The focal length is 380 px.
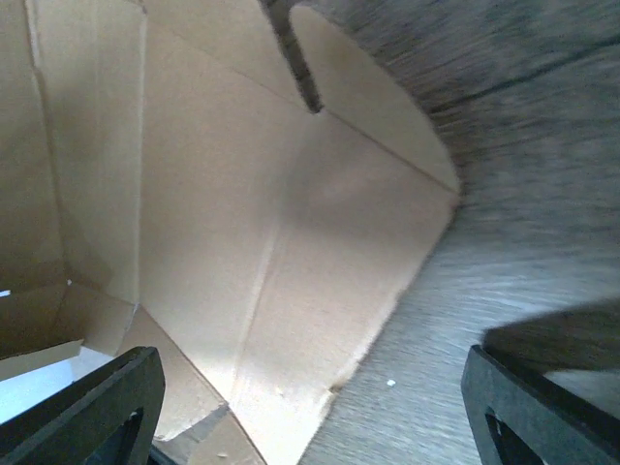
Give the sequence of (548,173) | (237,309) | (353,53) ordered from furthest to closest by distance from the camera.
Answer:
(237,309) → (353,53) → (548,173)

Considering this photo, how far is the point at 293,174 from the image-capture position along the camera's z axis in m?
0.13

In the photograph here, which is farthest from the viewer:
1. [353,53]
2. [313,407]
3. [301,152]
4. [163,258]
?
[163,258]

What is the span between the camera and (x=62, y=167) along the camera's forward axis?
0.723 feet

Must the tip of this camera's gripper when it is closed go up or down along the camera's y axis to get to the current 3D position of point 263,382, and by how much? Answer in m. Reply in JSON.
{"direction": "down", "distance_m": 0.036}

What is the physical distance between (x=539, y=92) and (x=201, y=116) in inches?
4.83

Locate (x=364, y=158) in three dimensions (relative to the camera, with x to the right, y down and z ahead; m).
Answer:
(0.016, -0.020, 0.104)

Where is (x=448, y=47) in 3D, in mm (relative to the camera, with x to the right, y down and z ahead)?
(30, -40, 81)

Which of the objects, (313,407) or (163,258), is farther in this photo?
(163,258)

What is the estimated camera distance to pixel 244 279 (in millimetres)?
164

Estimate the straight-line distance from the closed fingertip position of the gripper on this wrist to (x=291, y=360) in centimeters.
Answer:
6.3

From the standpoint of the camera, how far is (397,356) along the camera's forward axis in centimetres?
11.4

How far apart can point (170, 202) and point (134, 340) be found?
0.462ft

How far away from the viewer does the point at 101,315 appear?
270mm

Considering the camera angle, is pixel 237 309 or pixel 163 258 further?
pixel 163 258

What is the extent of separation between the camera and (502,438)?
8.0cm

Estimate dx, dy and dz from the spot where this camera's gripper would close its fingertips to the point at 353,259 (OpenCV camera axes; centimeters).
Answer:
(1.2, -2.6, 2.2)

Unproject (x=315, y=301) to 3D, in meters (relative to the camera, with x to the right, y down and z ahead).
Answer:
(0.003, 0.025, 0.134)

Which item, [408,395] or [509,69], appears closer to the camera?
[509,69]

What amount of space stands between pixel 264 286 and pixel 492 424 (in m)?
0.10

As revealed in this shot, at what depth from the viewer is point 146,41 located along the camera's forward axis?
0.549 ft

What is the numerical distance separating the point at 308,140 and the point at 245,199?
0.139ft

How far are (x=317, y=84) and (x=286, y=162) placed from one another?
0.092 ft

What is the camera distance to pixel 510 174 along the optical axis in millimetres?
79

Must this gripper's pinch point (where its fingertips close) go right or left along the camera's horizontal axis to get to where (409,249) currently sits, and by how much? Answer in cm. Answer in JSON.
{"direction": "right", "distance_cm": 2.6}

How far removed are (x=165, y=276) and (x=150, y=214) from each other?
3.8 centimetres

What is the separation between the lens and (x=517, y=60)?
73mm
